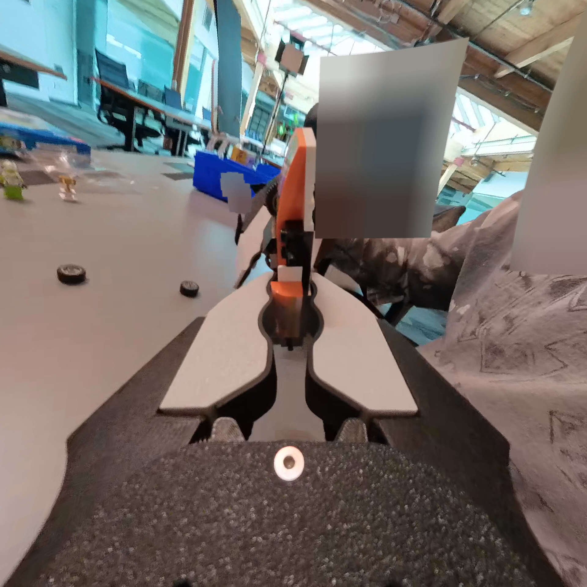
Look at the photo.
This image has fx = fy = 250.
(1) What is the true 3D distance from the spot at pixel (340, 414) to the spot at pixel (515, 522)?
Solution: The segment joining the spot at pixel (340, 414) and the spot at pixel (515, 522) has a length of 37 mm.
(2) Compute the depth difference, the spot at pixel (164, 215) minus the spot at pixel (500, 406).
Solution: Behind the spot at pixel (500, 406), at a greater camera distance, sits the spot at pixel (164, 215), by 276 mm.
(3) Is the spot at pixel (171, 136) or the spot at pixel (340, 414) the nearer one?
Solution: Of the spot at pixel (171, 136) and the spot at pixel (340, 414), the camera is closer to the spot at pixel (340, 414).
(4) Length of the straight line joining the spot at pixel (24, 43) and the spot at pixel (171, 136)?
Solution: The 3D distance between the spot at pixel (24, 43) and the spot at pixel (171, 136) comes to 2662 mm.
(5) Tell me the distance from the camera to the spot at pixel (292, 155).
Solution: The distance from the camera to the spot at pixel (292, 155) is 90 mm.
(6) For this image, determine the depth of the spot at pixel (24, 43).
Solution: The distance from the camera to the spot at pixel (24, 43) is 3707 mm.
